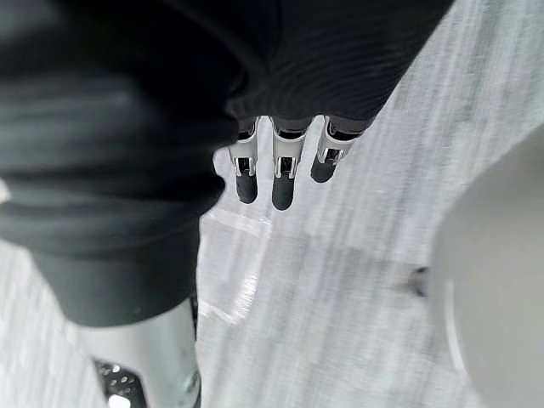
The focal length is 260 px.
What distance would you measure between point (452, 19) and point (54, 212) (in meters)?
0.718

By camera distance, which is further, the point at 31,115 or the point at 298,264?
the point at 298,264

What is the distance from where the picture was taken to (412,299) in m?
0.493

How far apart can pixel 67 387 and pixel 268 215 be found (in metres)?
1.199

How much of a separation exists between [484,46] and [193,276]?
2.209 feet

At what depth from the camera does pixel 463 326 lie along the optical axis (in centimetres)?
16.7

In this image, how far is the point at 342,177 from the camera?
0.576 metres

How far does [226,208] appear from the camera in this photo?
734mm

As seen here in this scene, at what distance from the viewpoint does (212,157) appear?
6.6cm

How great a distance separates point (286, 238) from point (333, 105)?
554mm

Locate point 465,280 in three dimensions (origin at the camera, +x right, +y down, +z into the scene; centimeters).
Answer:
(13.5, 4.4, 17.1)

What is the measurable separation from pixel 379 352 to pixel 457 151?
0.417 m

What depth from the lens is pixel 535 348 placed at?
0.463 feet

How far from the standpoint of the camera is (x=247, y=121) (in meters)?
0.105

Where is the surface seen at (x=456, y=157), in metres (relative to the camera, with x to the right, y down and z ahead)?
(0.360, -0.107, 0.476)

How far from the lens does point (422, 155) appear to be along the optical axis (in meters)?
0.503

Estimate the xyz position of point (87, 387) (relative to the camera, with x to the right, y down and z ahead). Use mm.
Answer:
(-695, 681, 1002)

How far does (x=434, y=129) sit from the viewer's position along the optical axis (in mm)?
496

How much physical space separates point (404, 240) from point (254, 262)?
1.162 feet

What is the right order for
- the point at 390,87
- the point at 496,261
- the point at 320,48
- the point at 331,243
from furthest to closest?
the point at 331,243
the point at 496,261
the point at 390,87
the point at 320,48

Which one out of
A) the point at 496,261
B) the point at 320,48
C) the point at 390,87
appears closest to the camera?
the point at 320,48

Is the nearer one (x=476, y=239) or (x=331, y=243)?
(x=476, y=239)

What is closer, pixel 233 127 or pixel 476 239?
pixel 233 127
